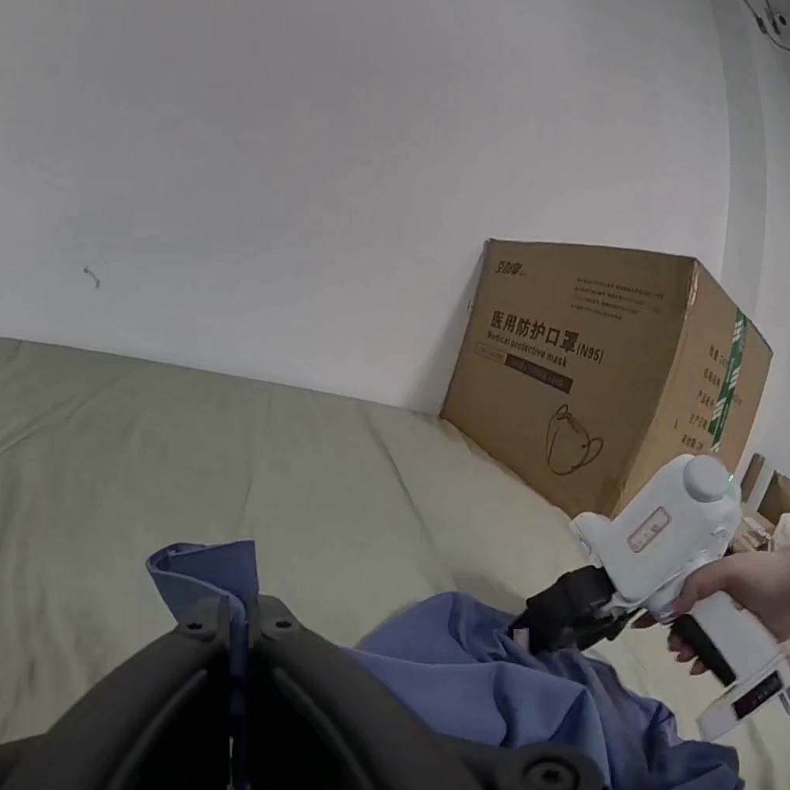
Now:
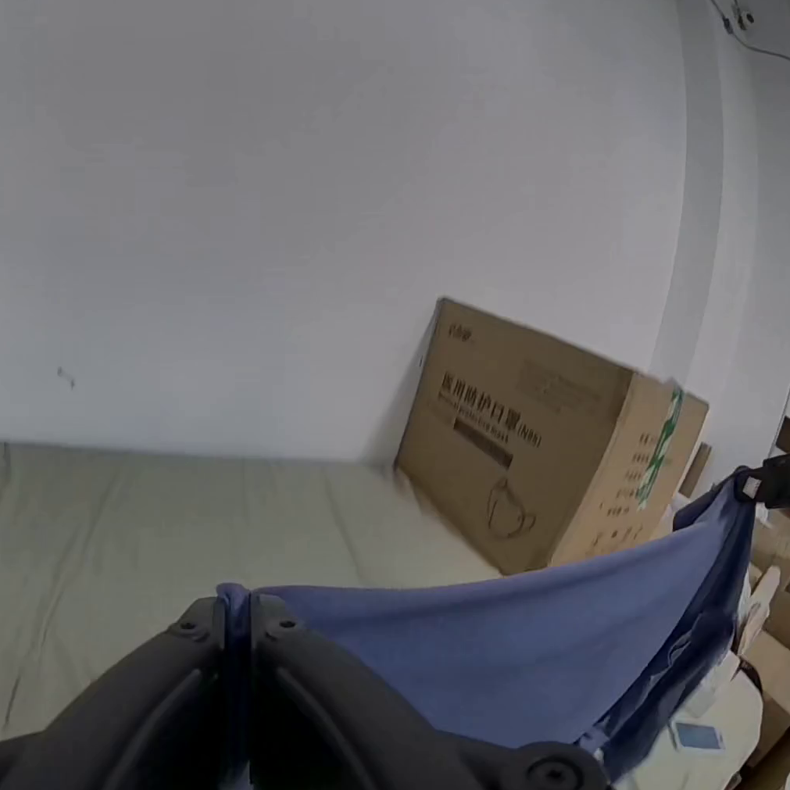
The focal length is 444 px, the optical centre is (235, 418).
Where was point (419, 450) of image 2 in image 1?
[467, 397]
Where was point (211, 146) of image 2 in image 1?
[256, 66]
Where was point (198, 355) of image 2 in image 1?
[231, 265]
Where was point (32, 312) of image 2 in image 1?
[66, 207]
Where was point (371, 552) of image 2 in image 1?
[415, 469]
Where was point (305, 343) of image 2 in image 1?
[345, 266]
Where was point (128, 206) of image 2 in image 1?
[172, 113]
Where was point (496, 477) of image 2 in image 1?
[555, 405]
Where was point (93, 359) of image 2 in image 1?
[122, 260]
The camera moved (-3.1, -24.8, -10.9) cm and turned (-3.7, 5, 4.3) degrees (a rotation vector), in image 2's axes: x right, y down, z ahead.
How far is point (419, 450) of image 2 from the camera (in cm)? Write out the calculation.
Same point in image 1: (467, 397)
Lens distortion: too large to triangulate
Depth ~ 117.5 cm
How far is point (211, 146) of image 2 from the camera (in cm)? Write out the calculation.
Same point in image 1: (256, 66)
Lens distortion: too large to triangulate
Depth ~ 84.6 cm
